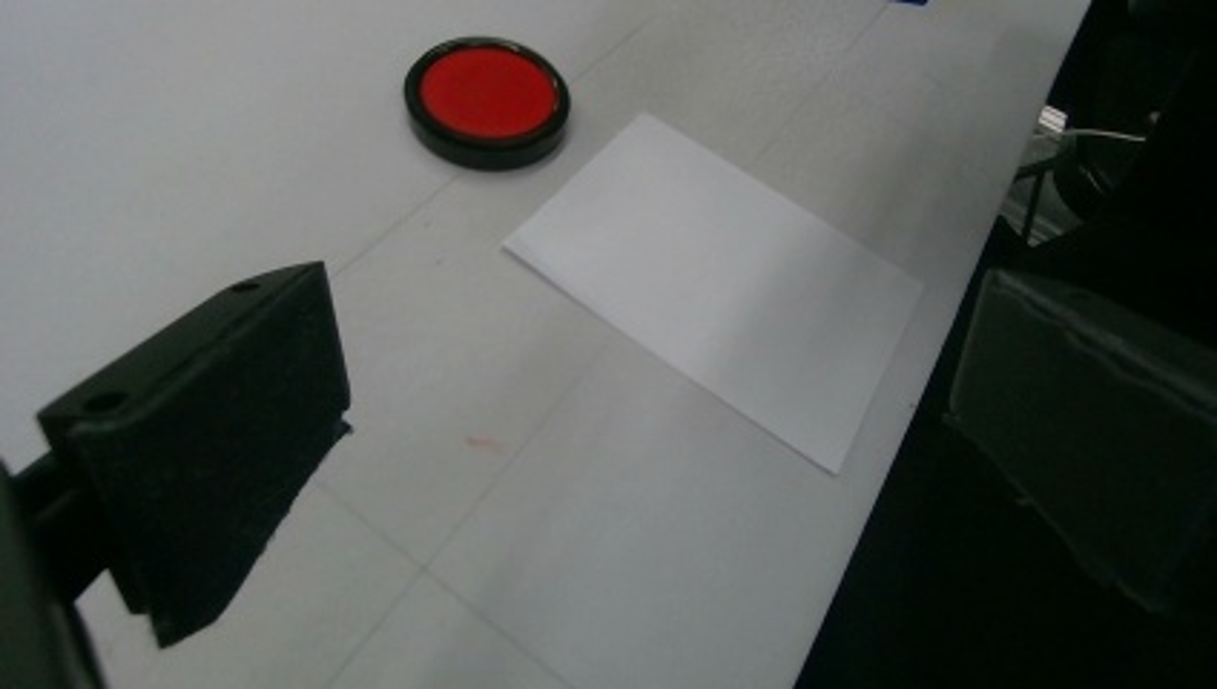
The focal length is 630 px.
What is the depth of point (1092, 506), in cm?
6.5
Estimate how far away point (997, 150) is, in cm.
32.2
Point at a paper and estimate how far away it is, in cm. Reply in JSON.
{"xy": [719, 282], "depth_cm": 25.0}
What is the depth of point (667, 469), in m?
0.209
